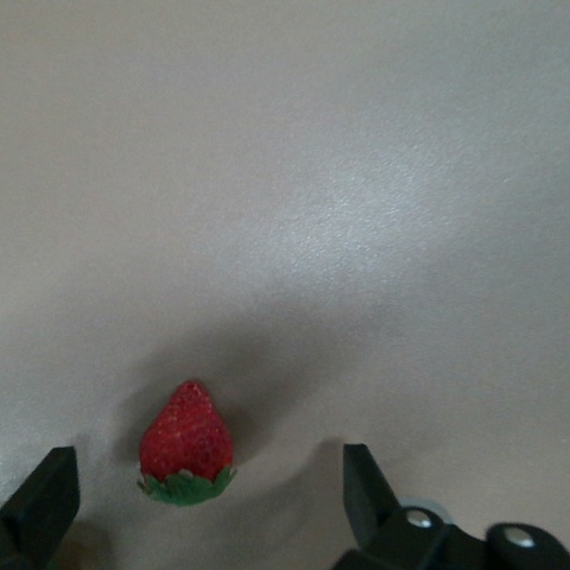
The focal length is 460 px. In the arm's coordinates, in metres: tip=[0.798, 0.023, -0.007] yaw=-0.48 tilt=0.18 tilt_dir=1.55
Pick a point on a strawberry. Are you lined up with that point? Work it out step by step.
Strawberry: pixel (187, 445)
Spot straight below the gripper: (211, 454)
Error right in the image: about -0.005 m
Error up in the image: about 0.010 m
Image right, in the arm's axes = (cos(yaw), sin(yaw)) = (cos(-0.48), sin(-0.48)) = (0.887, -0.462)
Image up, in the arm's axes = (-sin(yaw), cos(yaw)) = (0.462, 0.887)
Move = error right * image right + error up * image up = -0.005 * (0.887, -0.462) + 0.010 * (0.462, 0.887) = (0.000, 0.011) m
Target = tip + move = (0.798, 0.023) + (0.000, 0.011) = (0.798, 0.034) m
Length of the move = sqrt(0.000^2 + 0.011^2) = 0.011 m
Lined up (within 0.02 m)? 0.011 < 0.02, so yes
